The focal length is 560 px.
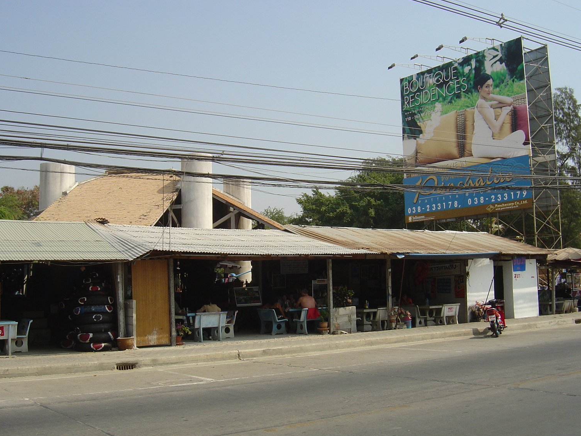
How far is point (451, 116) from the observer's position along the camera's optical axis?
35152 millimetres

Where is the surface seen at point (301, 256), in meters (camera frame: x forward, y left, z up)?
(16.73, -0.34, -1.17)

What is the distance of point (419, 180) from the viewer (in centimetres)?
3786

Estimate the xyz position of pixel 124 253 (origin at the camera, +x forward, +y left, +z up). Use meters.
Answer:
(14.14, 4.23, -0.90)

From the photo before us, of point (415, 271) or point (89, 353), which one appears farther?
point (415, 271)

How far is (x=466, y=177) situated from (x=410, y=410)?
1158 inches

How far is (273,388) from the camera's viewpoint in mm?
9536

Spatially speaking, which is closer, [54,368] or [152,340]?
[54,368]

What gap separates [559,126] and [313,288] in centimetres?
3486

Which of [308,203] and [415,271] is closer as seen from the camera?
[415,271]

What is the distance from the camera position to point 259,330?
20126 mm

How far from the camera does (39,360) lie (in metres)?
12.4

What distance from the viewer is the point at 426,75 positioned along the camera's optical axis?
3701cm

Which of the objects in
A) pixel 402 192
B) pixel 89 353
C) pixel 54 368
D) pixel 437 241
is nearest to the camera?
pixel 54 368

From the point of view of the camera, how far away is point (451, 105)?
35.2m

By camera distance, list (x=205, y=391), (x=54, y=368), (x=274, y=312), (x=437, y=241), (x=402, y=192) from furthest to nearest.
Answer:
(x=402, y=192), (x=437, y=241), (x=274, y=312), (x=54, y=368), (x=205, y=391)

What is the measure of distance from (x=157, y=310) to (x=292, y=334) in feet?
16.4

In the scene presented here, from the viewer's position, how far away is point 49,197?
105ft

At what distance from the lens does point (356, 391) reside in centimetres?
907

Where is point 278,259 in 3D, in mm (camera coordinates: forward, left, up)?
(17652, 394, -1313)

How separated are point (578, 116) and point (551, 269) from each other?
24466 millimetres

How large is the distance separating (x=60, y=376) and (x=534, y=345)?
39.4 ft

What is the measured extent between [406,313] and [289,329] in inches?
170
